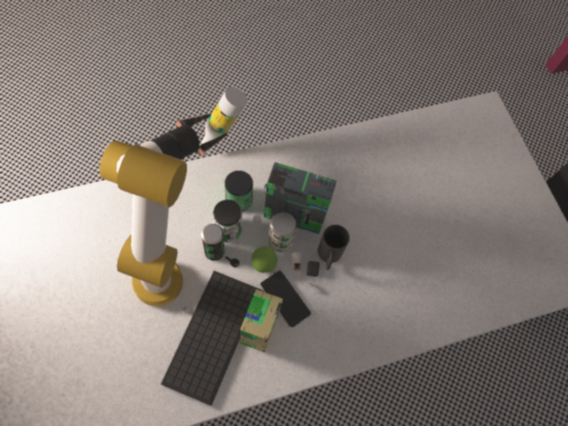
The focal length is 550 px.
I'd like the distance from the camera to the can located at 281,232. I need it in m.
Somewhere near 1.34 m.
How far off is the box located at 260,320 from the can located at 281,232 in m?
I get 0.24 m.
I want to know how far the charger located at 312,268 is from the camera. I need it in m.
The charger located at 312,268 sits about 1.41 m away.
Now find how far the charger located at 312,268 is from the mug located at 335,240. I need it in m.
I get 0.11 m.
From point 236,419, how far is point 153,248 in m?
~0.96 m
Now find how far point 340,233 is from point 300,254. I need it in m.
It's about 0.12 m.
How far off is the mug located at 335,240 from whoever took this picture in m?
Roughly 1.47 m from the viewpoint.
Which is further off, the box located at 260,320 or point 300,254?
I think point 300,254.
